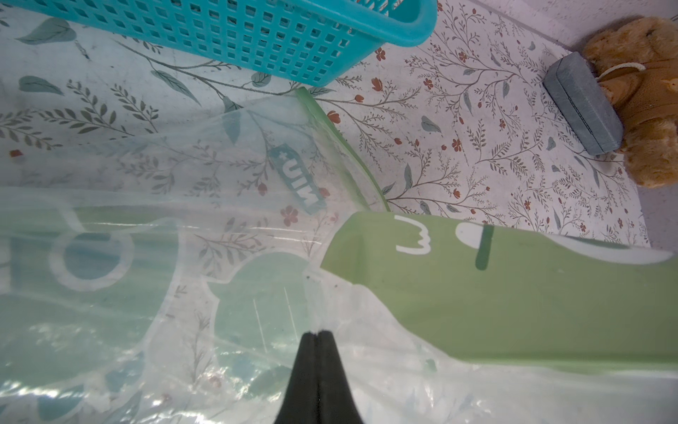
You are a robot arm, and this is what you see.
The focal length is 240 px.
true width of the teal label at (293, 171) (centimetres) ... 2.3
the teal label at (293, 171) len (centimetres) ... 6.4
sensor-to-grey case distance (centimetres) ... 35.6
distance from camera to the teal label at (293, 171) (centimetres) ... 21.1
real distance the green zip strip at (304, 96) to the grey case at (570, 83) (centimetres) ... 41.9
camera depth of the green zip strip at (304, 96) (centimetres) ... 22.6
